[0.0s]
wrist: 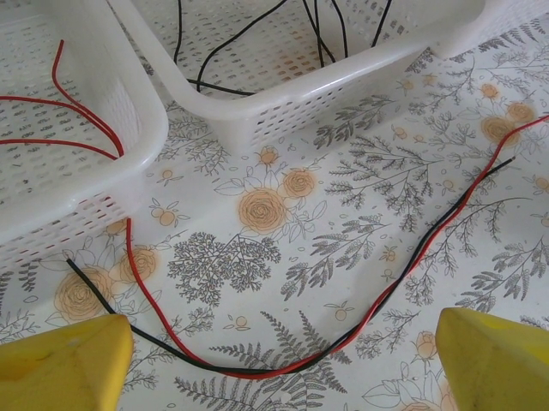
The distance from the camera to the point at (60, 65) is 33 cm.
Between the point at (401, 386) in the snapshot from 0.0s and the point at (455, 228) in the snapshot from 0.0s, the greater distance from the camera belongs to the point at (455, 228) in the snapshot from 0.0s.
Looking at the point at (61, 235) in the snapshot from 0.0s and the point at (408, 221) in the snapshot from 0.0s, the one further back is the point at (408, 221) in the snapshot from 0.0s.
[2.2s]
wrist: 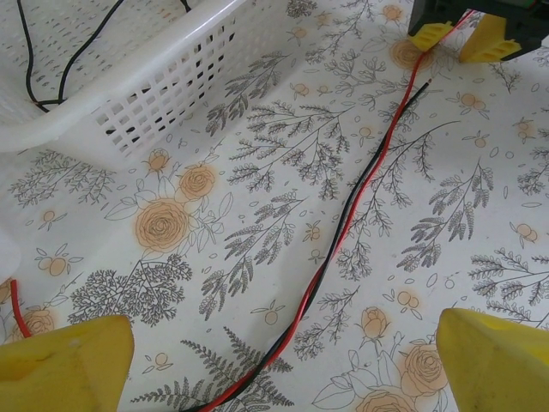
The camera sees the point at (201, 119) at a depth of 28 cm.
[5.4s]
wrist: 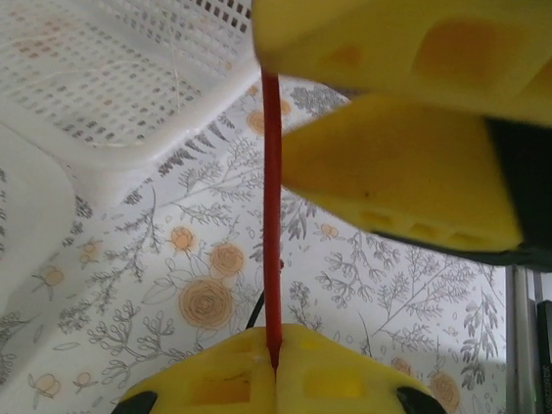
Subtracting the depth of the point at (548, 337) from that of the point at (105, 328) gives -12 cm.
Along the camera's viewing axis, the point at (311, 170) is 10 cm out.
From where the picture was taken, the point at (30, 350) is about 22 cm away.
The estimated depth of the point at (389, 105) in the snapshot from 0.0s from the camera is 34 cm.
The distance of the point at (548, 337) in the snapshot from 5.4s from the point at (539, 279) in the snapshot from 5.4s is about 8 cm.
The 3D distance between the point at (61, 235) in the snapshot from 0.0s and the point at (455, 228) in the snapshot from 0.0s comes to 31 cm.
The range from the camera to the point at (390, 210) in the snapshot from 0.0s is 29 cm.
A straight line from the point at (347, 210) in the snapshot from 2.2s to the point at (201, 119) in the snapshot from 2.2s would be 14 cm long.
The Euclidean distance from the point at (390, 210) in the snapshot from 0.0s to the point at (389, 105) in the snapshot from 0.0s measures 12 cm.
